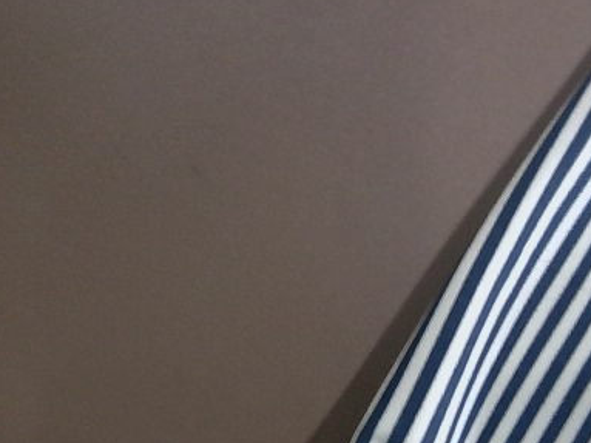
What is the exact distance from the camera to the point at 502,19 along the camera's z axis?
17.4cm

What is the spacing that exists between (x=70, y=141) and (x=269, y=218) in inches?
2.09

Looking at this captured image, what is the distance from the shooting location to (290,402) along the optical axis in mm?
165

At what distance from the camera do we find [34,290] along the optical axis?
17.8 centimetres

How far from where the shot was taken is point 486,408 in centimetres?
15.8

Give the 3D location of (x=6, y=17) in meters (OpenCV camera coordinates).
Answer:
(-0.072, -0.051, 0.192)

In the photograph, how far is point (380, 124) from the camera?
0.17 m

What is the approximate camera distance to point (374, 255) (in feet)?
0.55

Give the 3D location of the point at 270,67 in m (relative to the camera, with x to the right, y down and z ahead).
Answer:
(-0.006, -0.038, 0.180)

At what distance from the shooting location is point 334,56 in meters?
0.18

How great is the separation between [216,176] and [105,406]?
60 millimetres

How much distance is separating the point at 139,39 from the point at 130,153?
0.03 meters

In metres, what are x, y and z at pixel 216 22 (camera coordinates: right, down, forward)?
(-0.019, -0.049, 0.184)

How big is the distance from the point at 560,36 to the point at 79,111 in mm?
119

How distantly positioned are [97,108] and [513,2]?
4.13 inches

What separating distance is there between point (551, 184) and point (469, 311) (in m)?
0.04

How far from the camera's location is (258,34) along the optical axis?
0.18 meters

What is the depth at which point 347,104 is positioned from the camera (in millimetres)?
176
